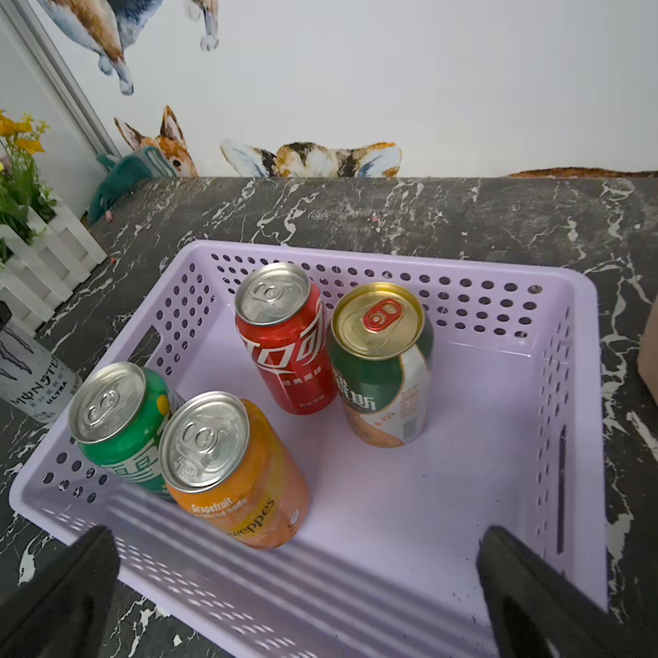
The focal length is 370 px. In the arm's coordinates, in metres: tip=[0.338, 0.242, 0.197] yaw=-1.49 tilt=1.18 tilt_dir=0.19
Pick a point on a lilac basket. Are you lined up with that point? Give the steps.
Lilac basket: at (370, 585)
Going straight down, the gripper lands at: (373, 618)
Gap right in the picture ≈ -0.001 m
Gap up in the picture ≈ 0.016 m
Picture right, in the arm's axes = (cos(yaw), sin(yaw)) = (cos(-1.49), sin(-1.49)) = (0.081, -0.997)
Picture up, in the arm's axes = (-sin(yaw), cos(yaw)) = (0.997, 0.081)
Move = gap right × picture right + gap up × picture up = -0.001 × (0.081, -0.997) + 0.016 × (0.997, 0.081) = (0.016, 0.002) m
Goal = tip + move = (0.338, 0.242) + (0.016, 0.002) = (0.354, 0.244) m
Length of the move = √(0.016² + 0.002²) = 0.016 m
Lined up (within 0.02 m)? 0.016 < 0.02, so yes
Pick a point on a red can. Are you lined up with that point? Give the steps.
Red can: at (282, 323)
Going straight down, the gripper lands at: (373, 618)
Gap right in the picture ≈ -0.031 m
Gap up in the picture ≈ 0.138 m
Picture right, in the arm's axes = (cos(yaw), sin(yaw)) = (cos(-1.49), sin(-1.49)) = (0.081, -0.997)
Picture up, in the arm's axes = (-sin(yaw), cos(yaw)) = (0.997, 0.081)
Move = gap right × picture right + gap up × picture up = -0.031 × (0.081, -0.997) + 0.138 × (0.997, 0.081) = (0.135, 0.042) m
Goal = tip + move = (0.338, 0.242) + (0.135, 0.042) = (0.473, 0.284) m
Length of the move = √(0.135² + 0.042²) = 0.141 m
Lined up (within 0.02 m)? 0.141 ≥ 0.02, so no
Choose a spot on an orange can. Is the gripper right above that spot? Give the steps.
Orange can: at (234, 481)
Going straight down, the gripper lands at: (373, 618)
Gap right in the picture ≈ -0.054 m
Gap up in the picture ≈ 0.045 m
Picture right, in the arm's axes = (cos(yaw), sin(yaw)) = (cos(-1.49), sin(-1.49)) = (0.081, -0.997)
Picture up, in the arm's axes = (-sin(yaw), cos(yaw)) = (0.997, 0.081)
Move = gap right × picture right + gap up × picture up = -0.054 × (0.081, -0.997) + 0.045 × (0.997, 0.081) = (0.040, 0.057) m
Goal = tip + move = (0.338, 0.242) + (0.040, 0.057) = (0.378, 0.299) m
Length of the move = √(0.040² + 0.057²) = 0.070 m
Lined up (within 0.02 m)? 0.070 ≥ 0.02, so no
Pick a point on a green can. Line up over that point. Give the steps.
Green can: at (125, 403)
Going straight down, the gripper lands at: (373, 618)
Gap right in the picture ≈ -0.134 m
Gap up in the picture ≈ 0.097 m
Picture right, in the arm's axes = (cos(yaw), sin(yaw)) = (cos(-1.49), sin(-1.49)) = (0.081, -0.997)
Picture up, in the arm's axes = (-sin(yaw), cos(yaw)) = (0.997, 0.081)
Move = gap right × picture right + gap up × picture up = -0.134 × (0.081, -0.997) + 0.097 × (0.997, 0.081) = (0.086, 0.141) m
Goal = tip + move = (0.338, 0.242) + (0.086, 0.141) = (0.424, 0.383) m
Length of the move = √(0.086² + 0.141²) = 0.165 m
Lined up before moving (within 0.02 m)? 0.165 ≥ 0.02, so no
